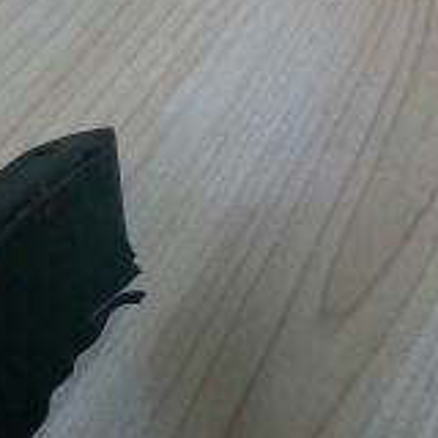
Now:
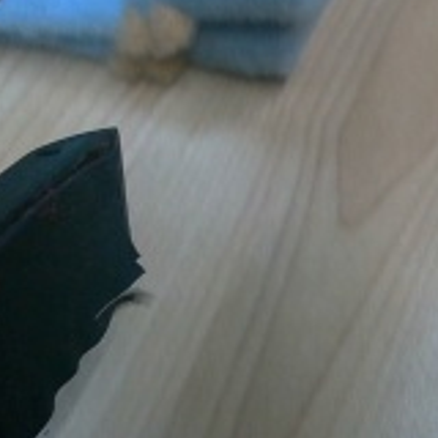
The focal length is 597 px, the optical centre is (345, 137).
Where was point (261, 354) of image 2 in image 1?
[367, 185]
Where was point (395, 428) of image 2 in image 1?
out of view
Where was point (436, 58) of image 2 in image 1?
out of view
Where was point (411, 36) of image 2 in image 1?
out of view
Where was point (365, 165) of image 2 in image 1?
out of view
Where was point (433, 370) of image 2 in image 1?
out of view
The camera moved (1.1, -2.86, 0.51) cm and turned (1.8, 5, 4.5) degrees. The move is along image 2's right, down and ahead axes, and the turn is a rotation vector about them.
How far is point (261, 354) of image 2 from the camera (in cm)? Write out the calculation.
Match in image 1: (367, 185)
Lens distortion: small
With the camera's turn undone = (367, 185) rotated by (-1.8, -5, -4.5) degrees = (319, 204)
Shift in y = 204 − 354 = -150 px
Pixels from centre = 204 − 137 = 67 px
Depth = (focal length × move down − pixels from centre × move ahead) / shift = (597 × (-2.86) − 67 × 0.51) / (-150) = (-1707.42 − 34.17) / (-150) = -1741.59 / (-150) = 11.6 cm
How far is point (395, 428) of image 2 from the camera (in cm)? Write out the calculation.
Match in image 1: out of view, so can't triangulate
Depth ≈ 10.9 cm
